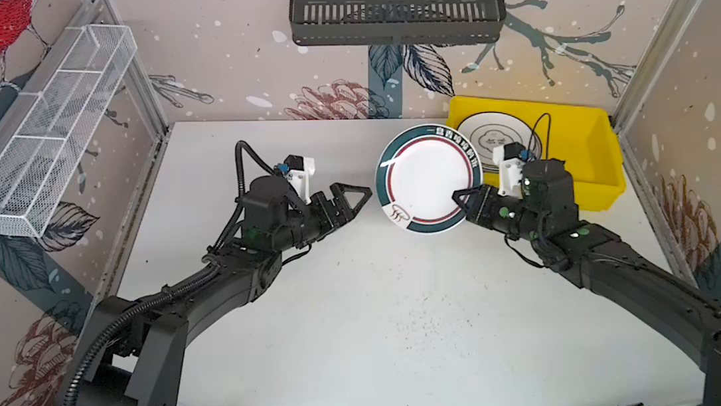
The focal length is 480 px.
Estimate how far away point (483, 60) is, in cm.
117.3
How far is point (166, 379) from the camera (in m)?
0.458
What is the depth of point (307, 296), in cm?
94.0
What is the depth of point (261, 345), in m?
0.886
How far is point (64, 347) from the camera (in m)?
0.895
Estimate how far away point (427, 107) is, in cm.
126.5
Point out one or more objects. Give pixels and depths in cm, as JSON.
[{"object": "black hanging wire basket", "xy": [342, 10], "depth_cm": 110.4}, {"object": "white wire mesh shelf", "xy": [17, 196], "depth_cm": 71.2}]
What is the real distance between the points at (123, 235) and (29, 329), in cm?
30.8
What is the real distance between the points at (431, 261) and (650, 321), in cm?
48.6
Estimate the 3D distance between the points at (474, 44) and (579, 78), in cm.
28.9
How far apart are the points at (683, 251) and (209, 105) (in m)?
1.163
